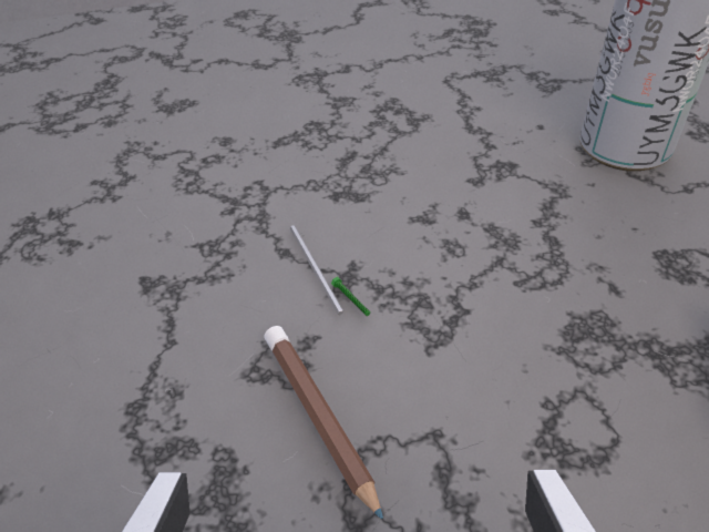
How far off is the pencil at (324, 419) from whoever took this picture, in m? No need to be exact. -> Close to 0.23 meters.
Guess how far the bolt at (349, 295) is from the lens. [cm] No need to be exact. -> I'd say 29 centimeters.
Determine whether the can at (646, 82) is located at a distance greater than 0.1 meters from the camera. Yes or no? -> yes
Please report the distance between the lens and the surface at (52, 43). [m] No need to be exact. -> That's 0.51 meters.
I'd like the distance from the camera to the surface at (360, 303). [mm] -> I'd say 283 millimeters.
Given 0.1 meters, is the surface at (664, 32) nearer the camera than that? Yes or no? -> no
